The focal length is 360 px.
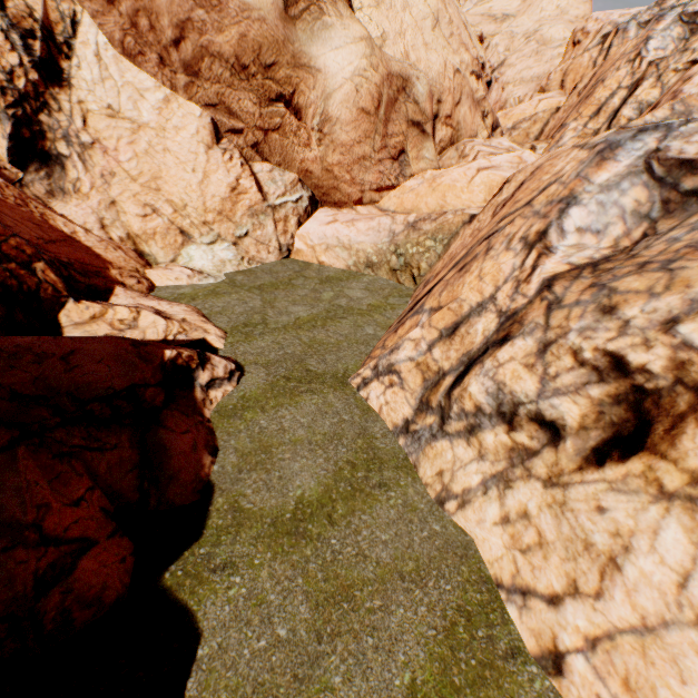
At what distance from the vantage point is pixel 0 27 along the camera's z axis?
12202 millimetres

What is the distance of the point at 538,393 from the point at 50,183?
58.2 feet

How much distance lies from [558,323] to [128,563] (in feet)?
23.7

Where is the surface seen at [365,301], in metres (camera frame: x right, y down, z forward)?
(0.65, -1.87, 13.85)

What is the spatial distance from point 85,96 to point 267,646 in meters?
18.8

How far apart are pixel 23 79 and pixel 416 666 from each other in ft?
65.1

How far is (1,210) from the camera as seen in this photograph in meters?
10.3

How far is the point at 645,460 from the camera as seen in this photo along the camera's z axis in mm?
4255

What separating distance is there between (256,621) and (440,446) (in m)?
4.19

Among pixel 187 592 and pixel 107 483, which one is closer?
pixel 187 592

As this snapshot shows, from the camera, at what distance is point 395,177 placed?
1888cm

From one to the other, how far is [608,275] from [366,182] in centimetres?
1528

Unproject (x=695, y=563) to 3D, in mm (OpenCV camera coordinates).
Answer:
(3685, 2285, 3752)

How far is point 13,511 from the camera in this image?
485 centimetres

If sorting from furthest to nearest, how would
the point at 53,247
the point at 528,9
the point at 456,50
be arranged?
1. the point at 528,9
2. the point at 456,50
3. the point at 53,247

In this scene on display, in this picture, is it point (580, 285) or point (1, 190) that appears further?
point (1, 190)

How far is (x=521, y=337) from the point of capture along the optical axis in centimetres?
575

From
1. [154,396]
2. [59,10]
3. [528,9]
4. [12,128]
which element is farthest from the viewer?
[528,9]

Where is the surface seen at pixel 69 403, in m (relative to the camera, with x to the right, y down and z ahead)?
(-5.10, 0.99, 6.54)

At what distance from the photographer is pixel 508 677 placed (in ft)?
15.3

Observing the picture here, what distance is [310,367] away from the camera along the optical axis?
9.86 m

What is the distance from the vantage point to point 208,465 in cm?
677

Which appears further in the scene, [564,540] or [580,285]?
[580,285]
